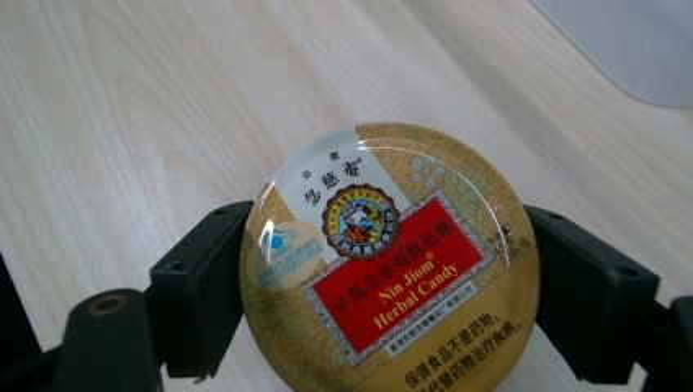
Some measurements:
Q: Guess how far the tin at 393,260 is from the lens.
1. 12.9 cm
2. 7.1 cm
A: 2.
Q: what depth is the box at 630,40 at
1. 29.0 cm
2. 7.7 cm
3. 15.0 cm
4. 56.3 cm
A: 3.
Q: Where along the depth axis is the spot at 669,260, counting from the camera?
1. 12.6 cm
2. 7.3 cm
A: 1.
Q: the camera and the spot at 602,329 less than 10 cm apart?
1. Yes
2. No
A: 1.
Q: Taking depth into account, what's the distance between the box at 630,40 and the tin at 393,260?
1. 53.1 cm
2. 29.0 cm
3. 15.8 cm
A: 3.
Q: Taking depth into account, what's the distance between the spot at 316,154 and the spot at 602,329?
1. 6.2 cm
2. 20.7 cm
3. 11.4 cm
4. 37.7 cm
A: 1.
